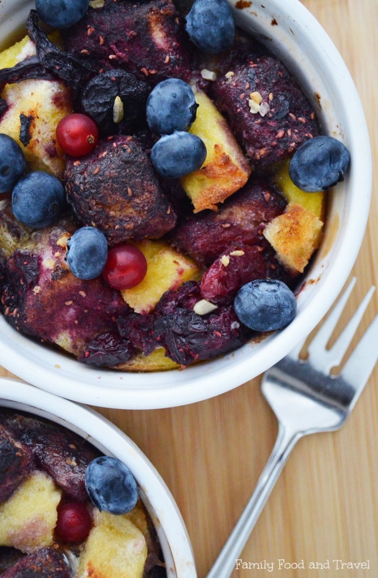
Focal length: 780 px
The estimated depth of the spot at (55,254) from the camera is 19.7 centimeters.
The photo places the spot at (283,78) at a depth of 19.8 centimeters.
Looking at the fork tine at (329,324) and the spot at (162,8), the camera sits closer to the spot at (162,8).
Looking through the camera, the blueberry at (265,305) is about 18.8 centimeters away.
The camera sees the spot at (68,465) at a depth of 21.0 centimeters.
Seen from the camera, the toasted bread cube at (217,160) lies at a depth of 19.5 centimeters.
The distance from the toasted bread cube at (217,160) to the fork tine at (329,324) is 6.3 centimeters.
